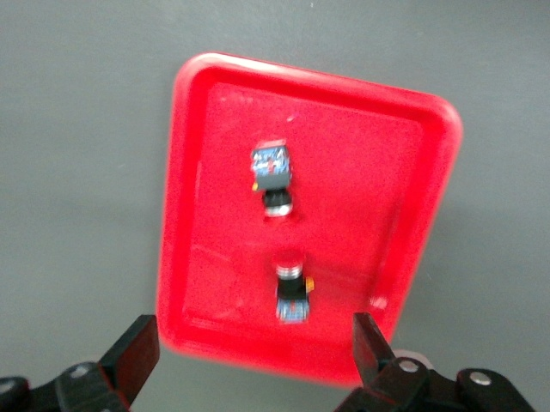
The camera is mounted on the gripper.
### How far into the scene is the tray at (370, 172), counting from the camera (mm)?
Approx. 343 mm.

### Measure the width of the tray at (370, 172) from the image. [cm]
Approx. 27.1 cm.

